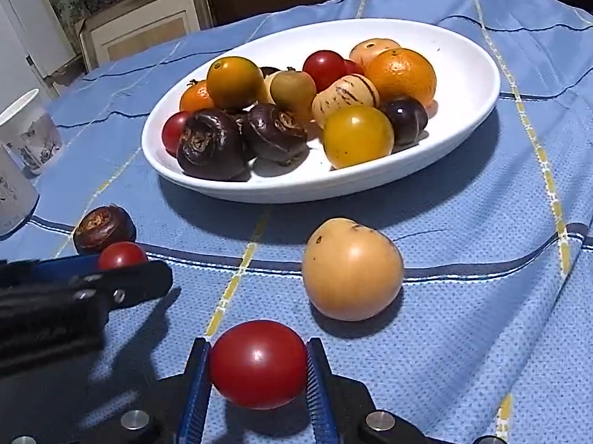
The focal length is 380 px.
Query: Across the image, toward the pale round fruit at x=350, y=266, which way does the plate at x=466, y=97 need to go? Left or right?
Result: left
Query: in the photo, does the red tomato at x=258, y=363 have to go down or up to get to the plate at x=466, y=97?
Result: up
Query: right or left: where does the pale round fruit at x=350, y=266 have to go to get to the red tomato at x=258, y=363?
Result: left
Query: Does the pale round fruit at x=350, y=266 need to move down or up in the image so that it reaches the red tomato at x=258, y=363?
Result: down
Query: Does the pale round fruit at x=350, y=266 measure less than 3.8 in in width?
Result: Yes
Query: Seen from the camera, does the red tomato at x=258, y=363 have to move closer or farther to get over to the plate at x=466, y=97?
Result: farther
